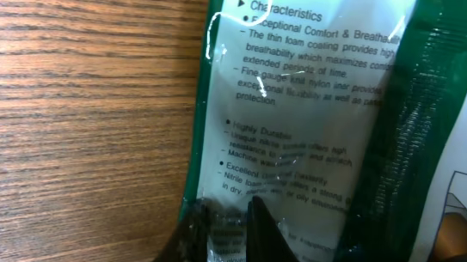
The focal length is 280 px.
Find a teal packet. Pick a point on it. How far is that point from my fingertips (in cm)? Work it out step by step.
Where the fingertips would meet: at (225, 214), depth ≈ 9.5 cm
Teal packet: at (306, 68), depth ≈ 8.9 cm
Forward = object depth − fingertip depth = 8.9 − 9.5 = -0.6 cm
Right of the fingertips ≈ 2.6 cm
Down from the fingertips ≈ -4.9 cm
Total distance = √(forward² + right² + down²) = √((-0.6)² + 2.6² + (-4.9)²) = 5.6 cm
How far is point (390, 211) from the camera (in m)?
0.10
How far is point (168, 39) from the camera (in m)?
0.09
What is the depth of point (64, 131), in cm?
8.1
